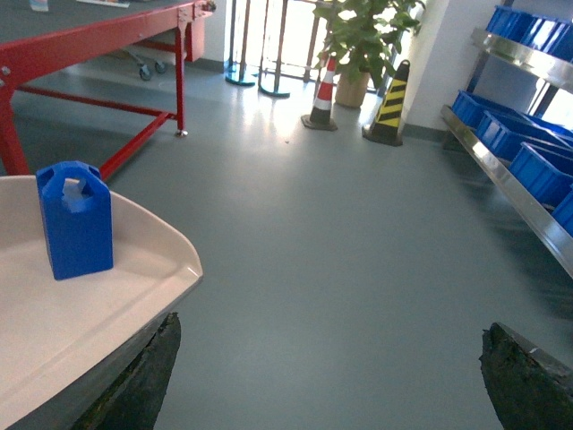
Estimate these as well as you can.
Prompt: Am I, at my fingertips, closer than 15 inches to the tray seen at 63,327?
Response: yes

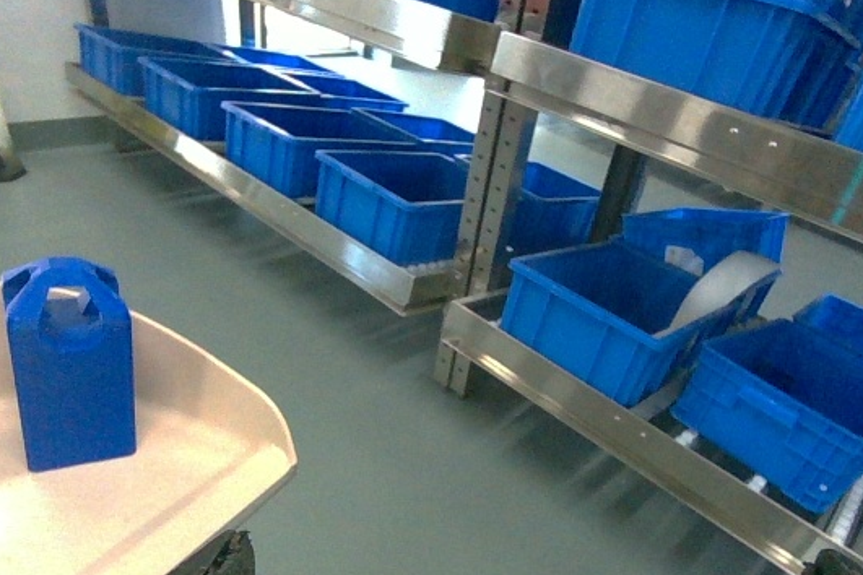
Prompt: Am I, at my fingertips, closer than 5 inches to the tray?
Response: no

